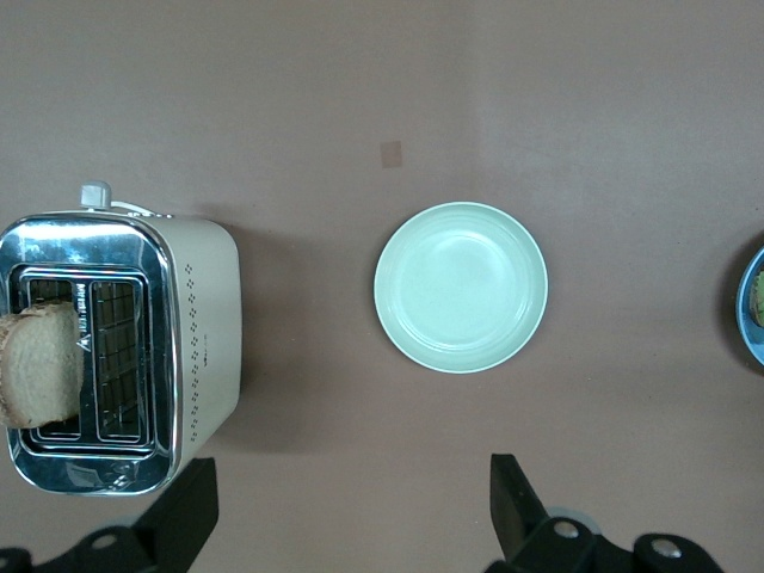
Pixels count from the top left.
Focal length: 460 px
To reach the bread slice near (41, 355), what x, y, z offset in m should be added to the fingertip position? Axes are the camera's: x right, y up, z backward.
(-0.269, 0.011, -0.207)
